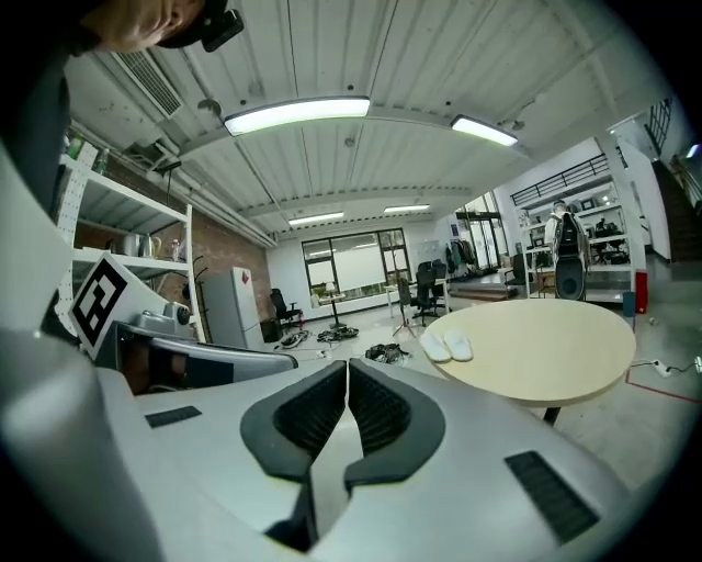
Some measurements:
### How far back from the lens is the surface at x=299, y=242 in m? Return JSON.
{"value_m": 5.00}

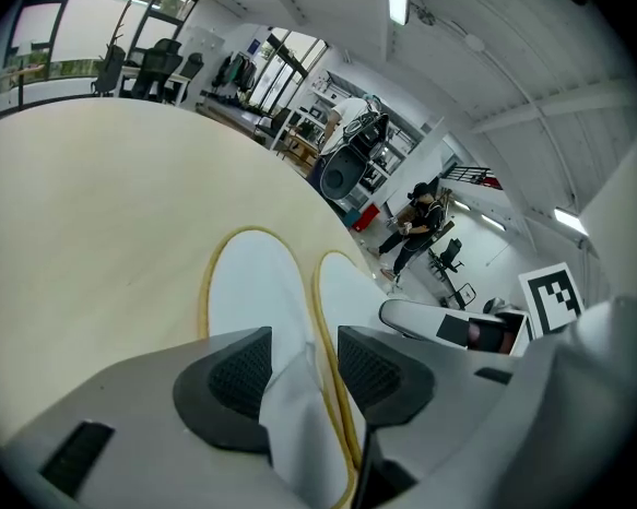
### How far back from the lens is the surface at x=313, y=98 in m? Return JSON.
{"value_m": 2.25}

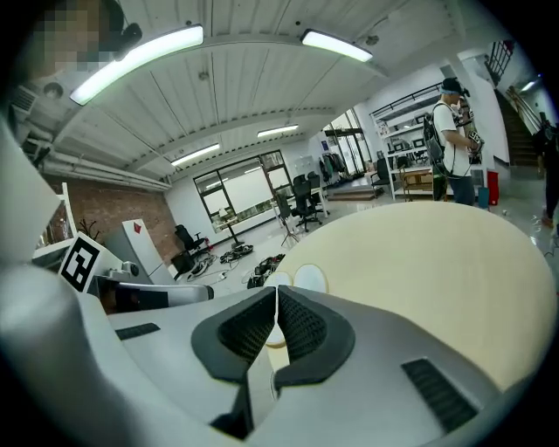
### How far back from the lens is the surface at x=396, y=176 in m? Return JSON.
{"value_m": 2.47}

